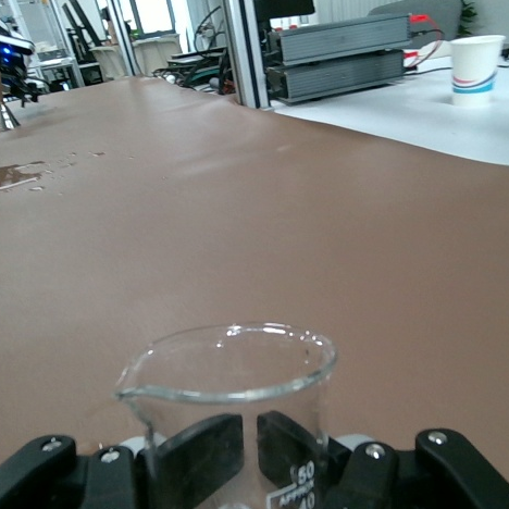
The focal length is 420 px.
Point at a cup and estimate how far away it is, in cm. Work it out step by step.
Pixel: (473, 53)
Edge pixels: (478, 36), (478, 106)
Apparent span = 106 - 36 = 70 px
Physical span ≈ 9.0 cm
Depth = focal length * physical span / apparent span = 420 * 9.0 / 70 = 54.0 cm
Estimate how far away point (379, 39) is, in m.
0.766
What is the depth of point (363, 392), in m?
0.178
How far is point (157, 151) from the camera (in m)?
0.571
